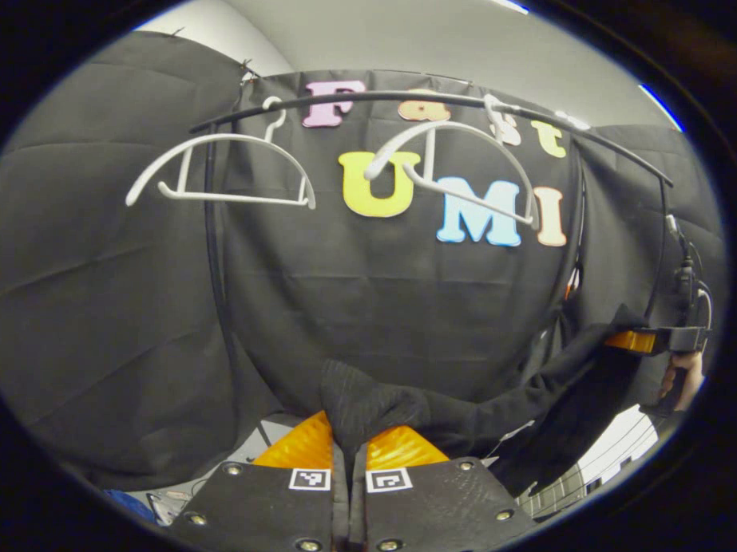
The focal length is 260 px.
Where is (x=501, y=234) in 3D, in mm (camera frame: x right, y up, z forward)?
(542, 188, 929)

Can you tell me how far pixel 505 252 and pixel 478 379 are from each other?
700 mm

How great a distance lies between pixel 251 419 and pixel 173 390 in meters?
0.566

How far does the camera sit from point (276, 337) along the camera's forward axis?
108.7 centimetres

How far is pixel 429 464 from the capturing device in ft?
0.226

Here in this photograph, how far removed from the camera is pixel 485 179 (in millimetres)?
918

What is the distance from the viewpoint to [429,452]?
0.081m

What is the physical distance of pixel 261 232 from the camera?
98.9cm

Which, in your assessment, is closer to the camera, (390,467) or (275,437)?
(390,467)

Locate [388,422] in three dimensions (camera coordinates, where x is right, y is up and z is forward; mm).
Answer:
(12, -84, 110)

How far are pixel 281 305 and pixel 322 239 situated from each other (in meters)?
0.373

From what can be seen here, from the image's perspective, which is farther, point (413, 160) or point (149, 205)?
point (413, 160)

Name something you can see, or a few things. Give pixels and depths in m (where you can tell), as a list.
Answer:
- garment [474,413]
- curved black metal rail [394,96]: 0.254 m

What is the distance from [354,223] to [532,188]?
2.572 ft

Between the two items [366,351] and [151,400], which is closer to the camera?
[151,400]

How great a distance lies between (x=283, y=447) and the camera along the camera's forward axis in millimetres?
79

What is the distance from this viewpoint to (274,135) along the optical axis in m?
0.920

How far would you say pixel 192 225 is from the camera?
0.744 meters
